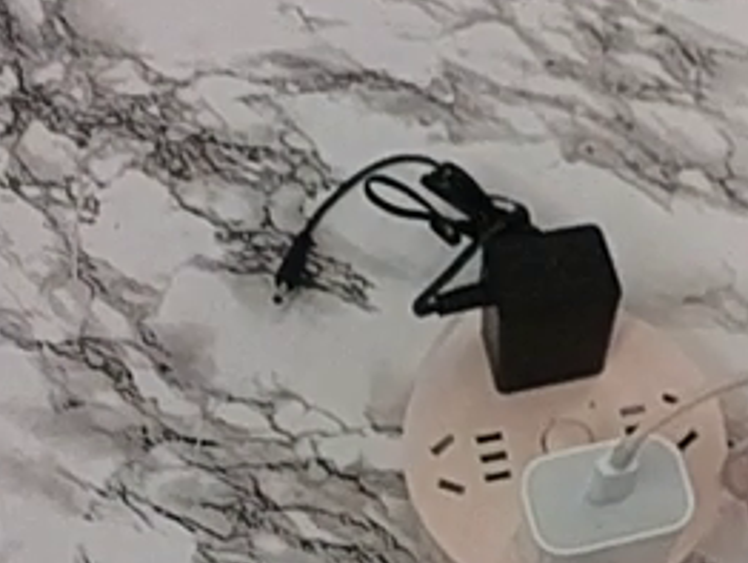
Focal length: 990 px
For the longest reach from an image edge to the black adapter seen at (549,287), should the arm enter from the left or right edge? Left.
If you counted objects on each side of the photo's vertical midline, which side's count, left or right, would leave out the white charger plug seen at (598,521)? Left.
